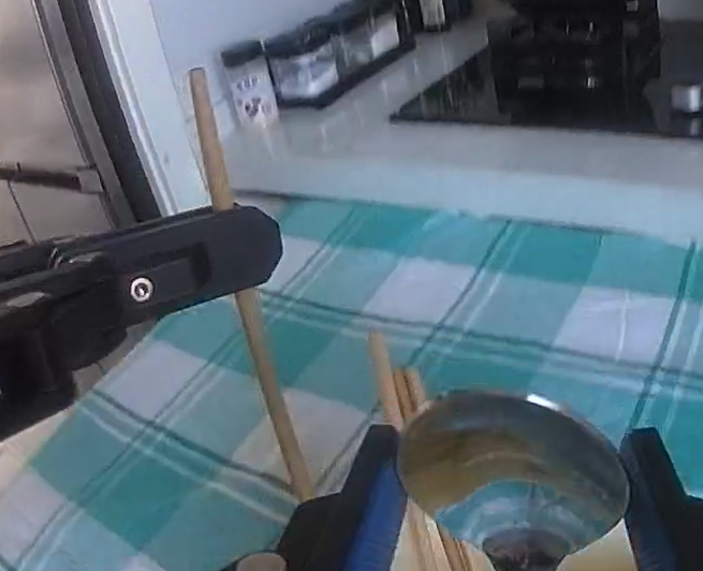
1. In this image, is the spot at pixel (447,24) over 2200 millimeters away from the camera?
nope
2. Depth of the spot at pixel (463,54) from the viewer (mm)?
around 896 millimeters
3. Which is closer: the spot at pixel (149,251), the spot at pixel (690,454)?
the spot at pixel (149,251)
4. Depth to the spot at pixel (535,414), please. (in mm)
around 101 millimeters
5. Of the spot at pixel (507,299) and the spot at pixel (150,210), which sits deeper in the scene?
the spot at pixel (150,210)
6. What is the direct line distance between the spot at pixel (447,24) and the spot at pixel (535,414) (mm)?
around 1035 millimeters
